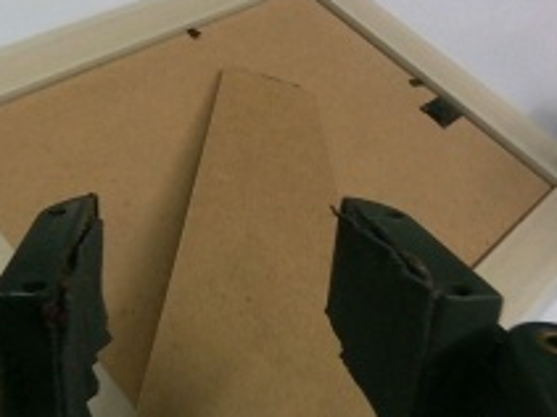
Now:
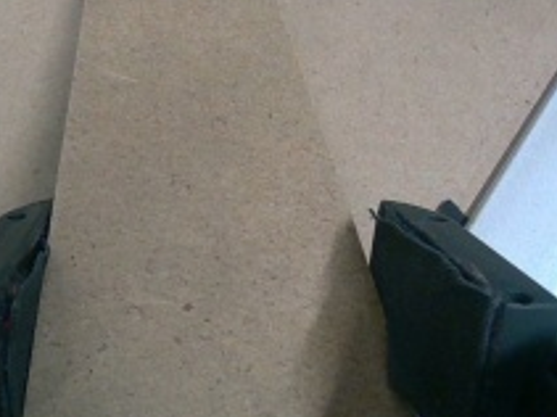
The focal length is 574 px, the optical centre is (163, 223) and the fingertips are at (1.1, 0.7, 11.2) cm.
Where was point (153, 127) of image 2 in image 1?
[241, 207]
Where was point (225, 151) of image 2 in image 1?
[282, 225]
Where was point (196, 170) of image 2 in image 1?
[263, 232]
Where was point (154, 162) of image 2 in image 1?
[238, 225]
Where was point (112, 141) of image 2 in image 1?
[215, 211]
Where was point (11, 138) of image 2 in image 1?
[150, 195]
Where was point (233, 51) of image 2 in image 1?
[294, 171]
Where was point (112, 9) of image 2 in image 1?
[223, 137]
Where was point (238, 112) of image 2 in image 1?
[293, 205]
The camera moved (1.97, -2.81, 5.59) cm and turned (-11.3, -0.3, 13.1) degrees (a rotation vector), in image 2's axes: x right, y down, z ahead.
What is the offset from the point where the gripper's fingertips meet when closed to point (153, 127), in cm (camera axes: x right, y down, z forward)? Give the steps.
Same point in image 1: (241, 207)
Lens distortion: small
Without the rotation = (241, 207) rotated by (11.3, 0.3, -13.1) degrees = (227, 74)
Parallax in x = 227 − 153 = 74 px
Pixels from centre = 227 − 163 = 64 px
Depth = (focal length × move right − pixels from centre × move ahead) / parallax = (574 × 1.97 − 64 × 5.59) / 74 = (1130.78 − 357.76) / 74 = 773.02 / 74 = 10.4 cm
Right of the camera = (x − centre x) × depth / focal length = (153 − 163) × 10.4 / 574 = -0.2 cm
Down from the camera = (y − centre y) × depth / focal length = (127 − 223) × 10.4 / 574 = -1.7 cm
From the fingertips = (right, down, depth) − fingertips = (-0.2, -1.7, 10.4) − (1.1, 0.7, 11.2) = (-1.3, -2.4, -0.8) cm
Between the fingers? no
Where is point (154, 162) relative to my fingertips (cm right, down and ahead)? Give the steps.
Same point in image 1: (238, 225)
Lens distortion: small
Without the rotation = (238, 225) rotated by (11.3, 0.3, -13.1) degrees = (228, 93)
Parallax in x = 228 − 154 = 74 px
Pixels from centre = 228 − 163 = 65 px
Depth = (focal length × move right − pixels from centre × move ahead) / parallax = (574 × 1.97 − 65 × 5.59) / 74 = (1130.78 − 363.35) / 74 = 767.43 / 74 = 10.4 cm
Right of the camera = (x − centre x) × depth / focal length = (154 − 163) × 10.4 / 574 = -0.2 cm
Down from the camera = (y − centre y) × depth / focal length = (162 − 223) × 10.4 / 574 = -1.1 cm
From the fingertips = (right, down, depth) − fingertips = (-0.2, -1.1, 10.4) − (1.1, 0.7, 11.2) = (-1.3, -1.8, -0.8) cm
Between the fingers? no
